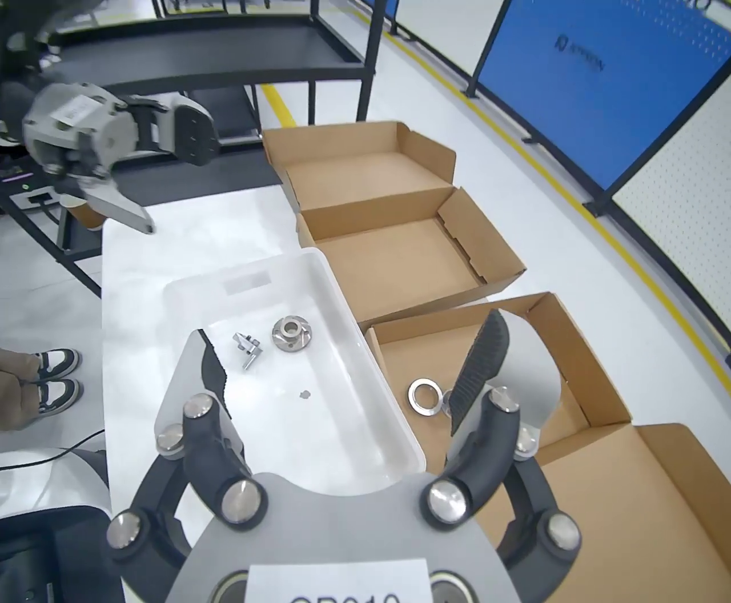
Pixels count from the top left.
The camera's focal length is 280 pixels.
From the image, the width of the flanged hub at (291, 333) is estimated at 5.4 cm.
The estimated depth of the flanged hub at (291, 333) from the camera is 38.8 cm.
